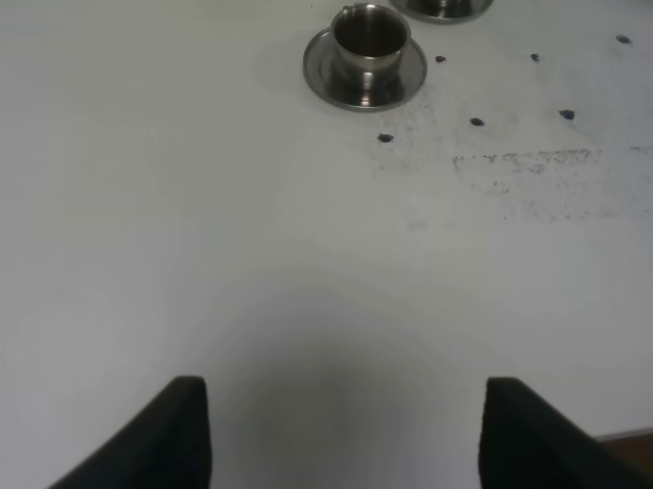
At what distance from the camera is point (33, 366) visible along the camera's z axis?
343mm

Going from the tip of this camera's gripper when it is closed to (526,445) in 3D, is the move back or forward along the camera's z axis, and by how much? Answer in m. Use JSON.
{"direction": "back", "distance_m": 0.025}

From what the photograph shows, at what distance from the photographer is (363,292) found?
37.9 cm

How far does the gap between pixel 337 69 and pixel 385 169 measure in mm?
90

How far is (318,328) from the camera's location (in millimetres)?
365

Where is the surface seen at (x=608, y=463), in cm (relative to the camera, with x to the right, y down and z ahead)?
(3.9, 3.1, 8.9)

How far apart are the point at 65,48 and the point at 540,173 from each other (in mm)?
365

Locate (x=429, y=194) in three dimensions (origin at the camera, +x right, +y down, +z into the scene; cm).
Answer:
(6.6, -3.7, 42.2)

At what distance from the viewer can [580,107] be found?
1.555ft

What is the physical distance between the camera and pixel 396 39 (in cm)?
45.3

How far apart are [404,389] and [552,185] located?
0.611ft

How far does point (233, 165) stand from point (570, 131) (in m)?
0.25

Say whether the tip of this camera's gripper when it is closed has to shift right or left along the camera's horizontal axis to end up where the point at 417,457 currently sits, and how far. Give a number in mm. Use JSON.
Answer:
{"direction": "right", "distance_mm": 42}

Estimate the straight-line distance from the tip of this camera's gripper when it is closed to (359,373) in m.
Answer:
0.23

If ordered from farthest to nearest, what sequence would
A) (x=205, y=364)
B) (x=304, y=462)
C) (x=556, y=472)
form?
(x=205, y=364) → (x=304, y=462) → (x=556, y=472)

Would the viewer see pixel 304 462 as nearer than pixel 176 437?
No

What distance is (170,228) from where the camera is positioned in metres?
0.40

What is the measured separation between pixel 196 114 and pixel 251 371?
20.0 cm

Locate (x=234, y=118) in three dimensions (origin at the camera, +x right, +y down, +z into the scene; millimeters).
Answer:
(-71, -94, 448)

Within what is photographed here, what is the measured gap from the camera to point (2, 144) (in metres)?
0.42

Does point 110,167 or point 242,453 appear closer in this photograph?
point 242,453

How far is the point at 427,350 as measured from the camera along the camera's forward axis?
0.36 meters

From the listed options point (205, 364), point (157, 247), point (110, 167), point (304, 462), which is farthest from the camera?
point (110, 167)

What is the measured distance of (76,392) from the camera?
0.34m

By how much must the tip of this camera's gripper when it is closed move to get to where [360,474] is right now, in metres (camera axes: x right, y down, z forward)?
(0.011, 0.087, 0.199)

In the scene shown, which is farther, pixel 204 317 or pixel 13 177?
pixel 13 177

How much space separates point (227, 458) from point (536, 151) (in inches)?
11.69
